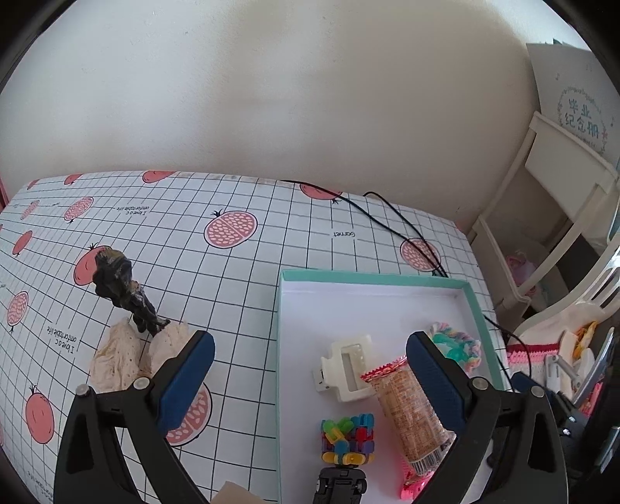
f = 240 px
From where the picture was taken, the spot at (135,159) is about 36.2 centimeters away.
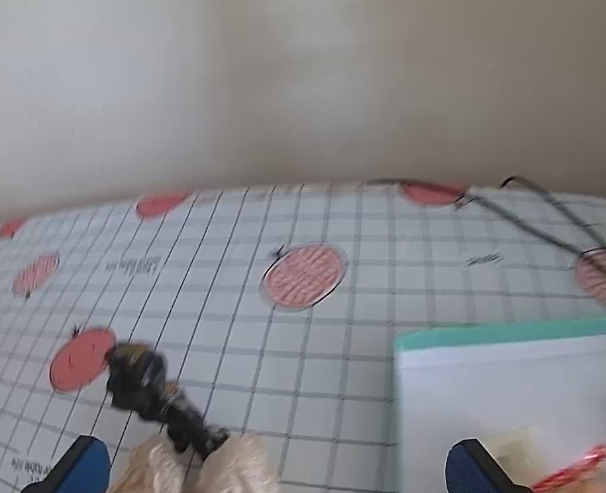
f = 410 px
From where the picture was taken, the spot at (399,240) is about 33.7 centimeters away.
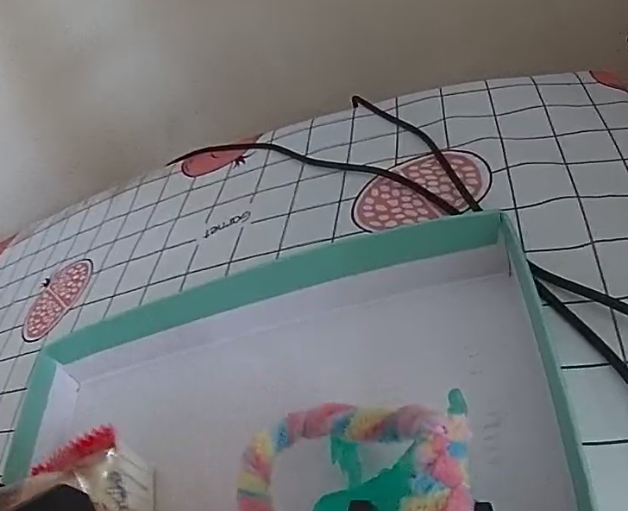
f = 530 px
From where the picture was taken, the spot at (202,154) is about 40.1 centimeters away.
